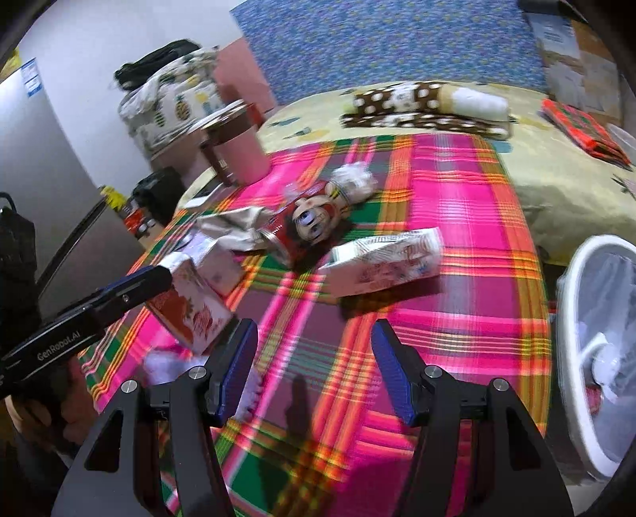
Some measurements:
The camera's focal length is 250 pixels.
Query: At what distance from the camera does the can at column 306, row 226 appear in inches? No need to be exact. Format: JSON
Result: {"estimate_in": 9}
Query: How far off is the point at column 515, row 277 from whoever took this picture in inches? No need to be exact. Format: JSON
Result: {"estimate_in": 6}
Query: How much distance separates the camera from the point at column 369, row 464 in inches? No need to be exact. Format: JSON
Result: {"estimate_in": 4}
